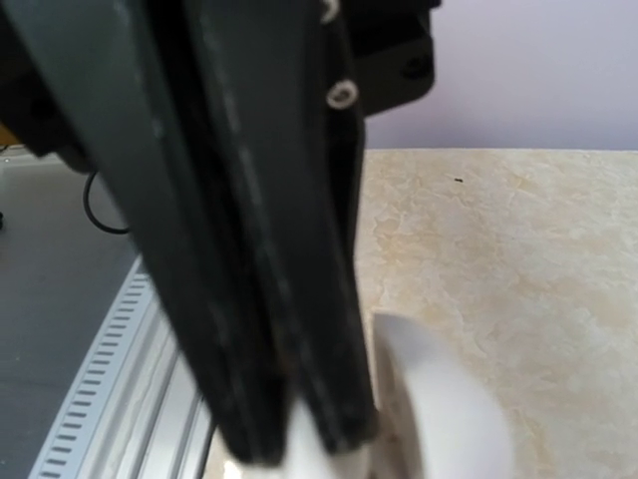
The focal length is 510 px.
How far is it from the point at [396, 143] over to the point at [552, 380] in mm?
around 453mm
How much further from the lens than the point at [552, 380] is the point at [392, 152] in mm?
around 319mm
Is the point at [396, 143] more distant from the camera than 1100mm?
no
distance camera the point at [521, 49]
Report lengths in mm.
around 639mm
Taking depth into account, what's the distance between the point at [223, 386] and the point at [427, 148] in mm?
around 721mm
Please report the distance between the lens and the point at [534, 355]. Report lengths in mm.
around 391mm
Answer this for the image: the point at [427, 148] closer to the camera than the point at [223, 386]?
no
